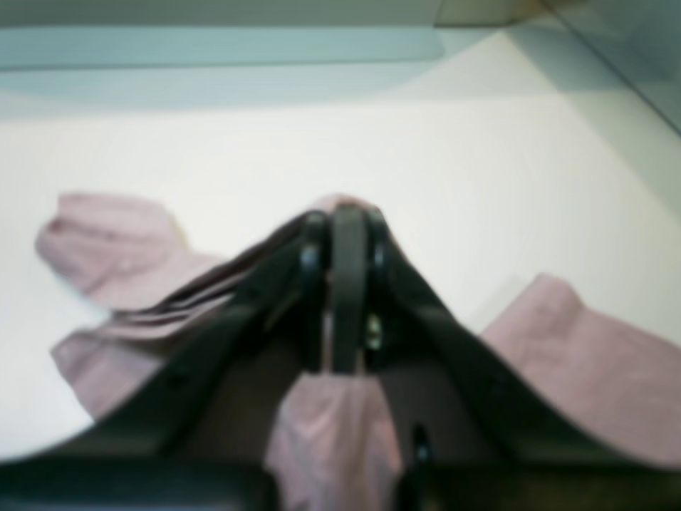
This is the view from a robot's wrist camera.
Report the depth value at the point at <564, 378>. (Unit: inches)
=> 9.9 in
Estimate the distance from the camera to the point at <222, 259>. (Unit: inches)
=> 10.0 in
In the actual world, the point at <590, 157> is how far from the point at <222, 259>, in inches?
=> 14.1 in
